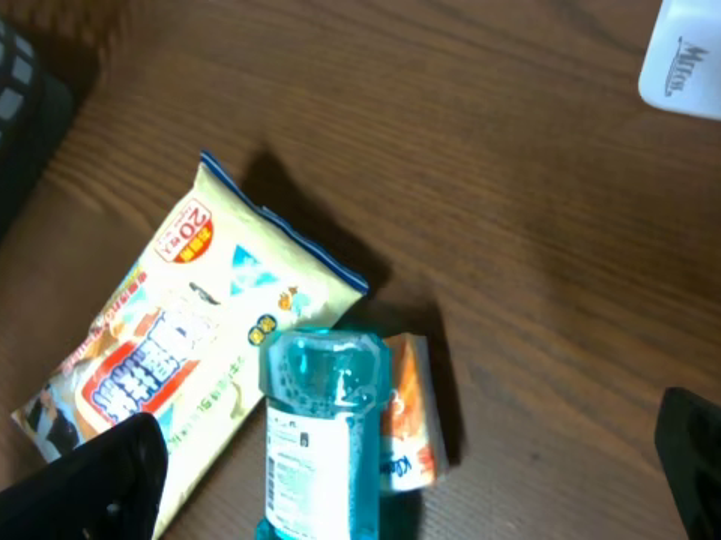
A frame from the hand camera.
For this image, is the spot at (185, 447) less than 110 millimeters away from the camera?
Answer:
no
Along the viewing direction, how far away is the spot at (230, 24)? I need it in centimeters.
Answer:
~39.1 centimeters
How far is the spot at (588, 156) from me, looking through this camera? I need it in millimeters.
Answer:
~269 millimeters
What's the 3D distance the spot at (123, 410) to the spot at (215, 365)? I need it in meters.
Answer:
~0.056 meters
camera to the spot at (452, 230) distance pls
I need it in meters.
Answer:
~0.286 meters
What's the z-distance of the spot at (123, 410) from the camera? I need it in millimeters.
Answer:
~282 millimeters
